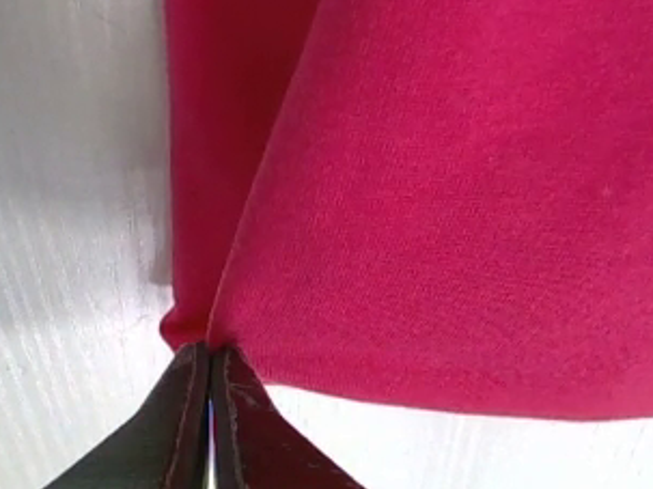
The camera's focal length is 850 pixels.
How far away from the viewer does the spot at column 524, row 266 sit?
14.9 centimetres or so.
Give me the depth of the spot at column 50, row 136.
It's 14.5 centimetres away.
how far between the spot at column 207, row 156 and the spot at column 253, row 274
Around 2.4 centimetres.
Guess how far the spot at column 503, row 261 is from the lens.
The depth is 14.7 centimetres.
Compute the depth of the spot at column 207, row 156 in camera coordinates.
About 14.7 centimetres.
